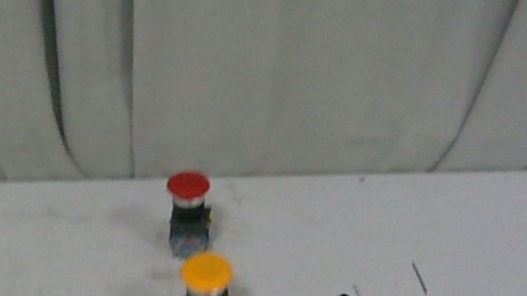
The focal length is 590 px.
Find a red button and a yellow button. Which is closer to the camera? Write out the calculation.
Red button: at (188, 184), depth ≈ 54.0 cm
Yellow button: at (205, 273), depth ≈ 44.3 cm
Comparison: 44.3 < 54.0
Answer: yellow button
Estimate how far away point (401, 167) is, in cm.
63.6
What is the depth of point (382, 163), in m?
0.627
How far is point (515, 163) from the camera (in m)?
0.639
